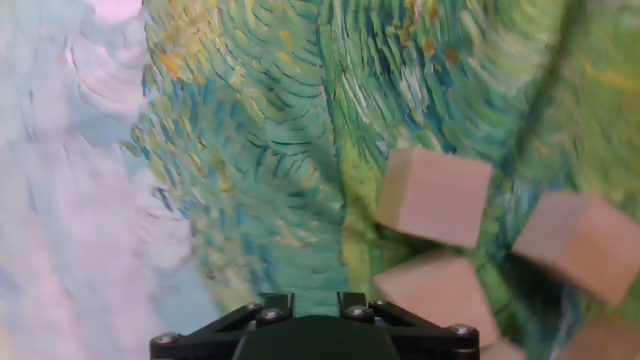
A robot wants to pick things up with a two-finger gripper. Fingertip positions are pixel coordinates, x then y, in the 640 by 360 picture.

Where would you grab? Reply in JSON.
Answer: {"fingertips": [[399, 241], [459, 150]]}

